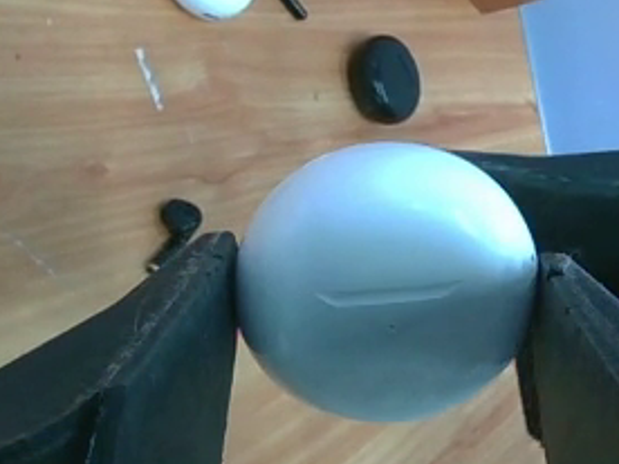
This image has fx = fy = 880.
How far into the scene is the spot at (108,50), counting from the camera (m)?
0.343 meters

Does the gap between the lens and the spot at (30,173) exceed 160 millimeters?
yes

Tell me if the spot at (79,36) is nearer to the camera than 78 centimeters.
yes

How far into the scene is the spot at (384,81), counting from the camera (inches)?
18.0 inches

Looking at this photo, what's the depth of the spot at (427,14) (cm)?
53.7 centimeters

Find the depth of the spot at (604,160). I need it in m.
0.216 meters

